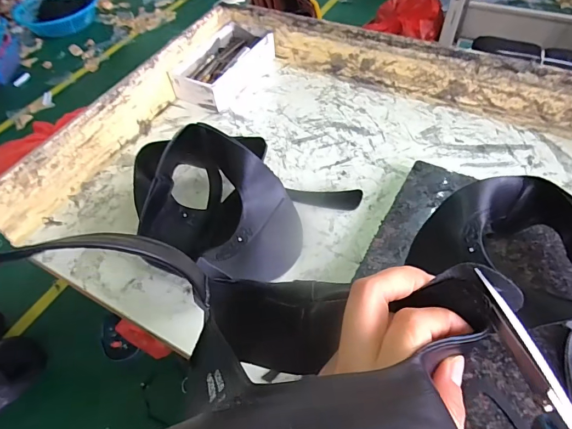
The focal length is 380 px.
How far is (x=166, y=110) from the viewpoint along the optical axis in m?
0.688

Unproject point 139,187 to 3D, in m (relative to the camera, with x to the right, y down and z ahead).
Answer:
(-0.189, -0.035, 0.494)

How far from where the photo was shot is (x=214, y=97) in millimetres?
651

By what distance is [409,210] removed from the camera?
47.8 centimetres

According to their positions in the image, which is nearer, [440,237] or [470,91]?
[440,237]

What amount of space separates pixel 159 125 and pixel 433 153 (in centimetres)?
45.2

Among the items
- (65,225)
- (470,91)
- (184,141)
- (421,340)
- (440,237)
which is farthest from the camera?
(470,91)

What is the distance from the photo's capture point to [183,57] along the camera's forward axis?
0.693 m

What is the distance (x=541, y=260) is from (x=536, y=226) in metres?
0.047

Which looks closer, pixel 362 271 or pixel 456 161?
pixel 362 271

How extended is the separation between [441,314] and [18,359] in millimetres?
1408

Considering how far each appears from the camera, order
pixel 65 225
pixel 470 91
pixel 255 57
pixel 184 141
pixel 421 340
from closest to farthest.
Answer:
pixel 421 340 < pixel 184 141 < pixel 65 225 < pixel 470 91 < pixel 255 57

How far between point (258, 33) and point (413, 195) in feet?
1.533

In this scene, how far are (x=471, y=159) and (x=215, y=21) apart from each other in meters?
0.533

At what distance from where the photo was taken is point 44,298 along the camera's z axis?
4.509 feet

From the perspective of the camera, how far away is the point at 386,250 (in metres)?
0.444

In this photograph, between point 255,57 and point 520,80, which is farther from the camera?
point 255,57

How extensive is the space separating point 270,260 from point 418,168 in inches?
9.42

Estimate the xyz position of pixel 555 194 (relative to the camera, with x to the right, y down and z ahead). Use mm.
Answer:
(280, -21, 398)

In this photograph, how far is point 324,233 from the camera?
1.611 feet

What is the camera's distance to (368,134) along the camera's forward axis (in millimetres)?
604

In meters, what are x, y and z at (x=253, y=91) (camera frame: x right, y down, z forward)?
(-0.059, -0.225, 0.702)

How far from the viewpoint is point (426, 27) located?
73.26 inches
